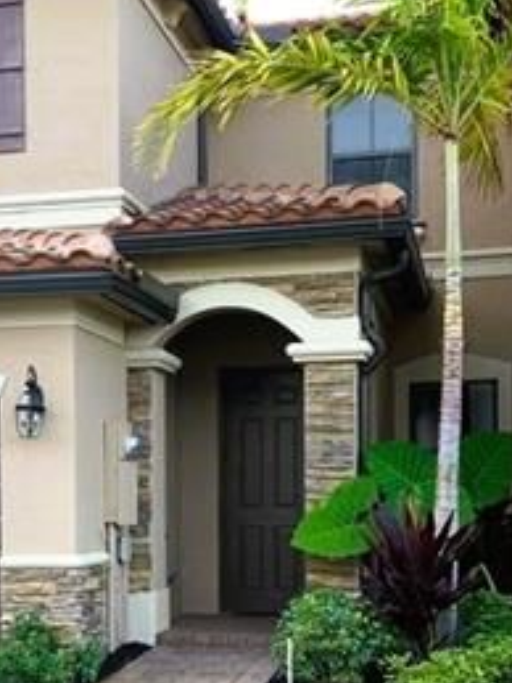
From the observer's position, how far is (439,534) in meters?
8.11

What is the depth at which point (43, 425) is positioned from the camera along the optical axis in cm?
913

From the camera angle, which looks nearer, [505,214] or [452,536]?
[452,536]

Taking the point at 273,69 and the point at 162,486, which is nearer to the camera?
the point at 273,69

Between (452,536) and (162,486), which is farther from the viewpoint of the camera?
(162,486)

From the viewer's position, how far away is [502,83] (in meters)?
8.84

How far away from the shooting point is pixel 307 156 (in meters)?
13.8

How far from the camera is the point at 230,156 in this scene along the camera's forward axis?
46.6 ft

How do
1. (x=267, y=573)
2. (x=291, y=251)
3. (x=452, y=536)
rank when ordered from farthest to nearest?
(x=267, y=573) > (x=291, y=251) > (x=452, y=536)

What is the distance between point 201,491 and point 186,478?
228 mm

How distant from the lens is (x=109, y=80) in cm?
1107

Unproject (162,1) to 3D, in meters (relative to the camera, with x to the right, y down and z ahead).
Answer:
(-1.02, -3.56, 12.55)

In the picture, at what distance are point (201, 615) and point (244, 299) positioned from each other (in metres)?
3.73

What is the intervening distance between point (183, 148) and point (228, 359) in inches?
104

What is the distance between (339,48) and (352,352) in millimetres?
2553

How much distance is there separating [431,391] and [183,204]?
3.90 meters

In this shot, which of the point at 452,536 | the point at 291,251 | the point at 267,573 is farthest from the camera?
the point at 267,573

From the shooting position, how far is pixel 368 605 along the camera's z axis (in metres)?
8.74

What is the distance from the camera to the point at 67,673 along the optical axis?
27.2ft

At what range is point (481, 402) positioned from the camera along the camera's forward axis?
13.2 meters

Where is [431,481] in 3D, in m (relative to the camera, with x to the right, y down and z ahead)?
(1.49, 1.19, 9.53)

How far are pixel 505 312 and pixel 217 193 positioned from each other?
3.63 m

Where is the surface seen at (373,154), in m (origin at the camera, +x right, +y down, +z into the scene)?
(1.36, -2.16, 13.78)
